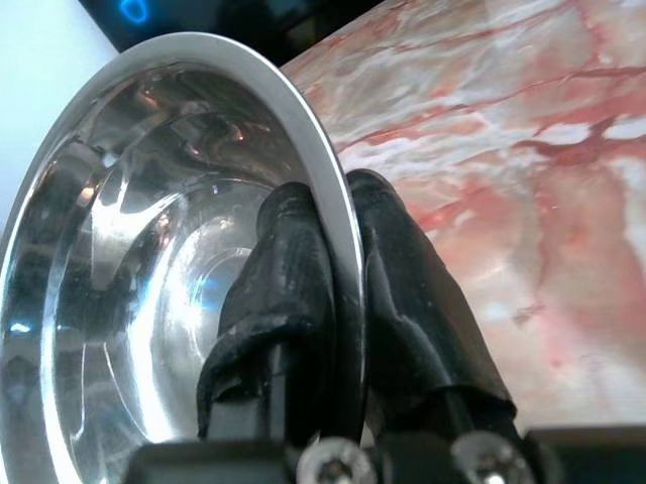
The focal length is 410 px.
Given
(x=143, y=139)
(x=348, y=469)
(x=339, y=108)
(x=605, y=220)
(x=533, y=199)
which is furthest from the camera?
(x=339, y=108)

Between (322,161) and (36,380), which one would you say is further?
(36,380)

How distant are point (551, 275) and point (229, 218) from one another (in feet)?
0.471

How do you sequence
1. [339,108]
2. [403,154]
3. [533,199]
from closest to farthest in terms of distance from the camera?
1. [533,199]
2. [403,154]
3. [339,108]

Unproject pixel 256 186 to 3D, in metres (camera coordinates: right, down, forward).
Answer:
(-0.021, -0.017, 0.131)

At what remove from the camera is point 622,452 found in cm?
5.1

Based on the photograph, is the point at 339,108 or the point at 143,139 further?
the point at 339,108

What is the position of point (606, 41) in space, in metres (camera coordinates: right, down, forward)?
(0.210, -0.146, 0.302)

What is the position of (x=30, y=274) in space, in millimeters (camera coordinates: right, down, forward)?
(-104, 13, 145)

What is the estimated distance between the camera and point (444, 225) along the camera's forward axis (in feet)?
0.793

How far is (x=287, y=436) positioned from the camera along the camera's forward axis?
0.065m

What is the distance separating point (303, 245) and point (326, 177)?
1.3 centimetres

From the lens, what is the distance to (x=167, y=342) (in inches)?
5.83

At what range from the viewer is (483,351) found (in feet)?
0.219

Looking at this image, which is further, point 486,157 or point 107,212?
point 486,157

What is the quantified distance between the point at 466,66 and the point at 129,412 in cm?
39.5

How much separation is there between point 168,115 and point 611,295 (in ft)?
0.588

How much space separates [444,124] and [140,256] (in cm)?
26.1

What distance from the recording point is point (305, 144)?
0.242ft

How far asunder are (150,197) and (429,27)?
1.711 ft

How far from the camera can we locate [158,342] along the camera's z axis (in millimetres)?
149

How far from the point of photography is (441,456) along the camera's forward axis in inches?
2.18

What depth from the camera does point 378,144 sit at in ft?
1.181
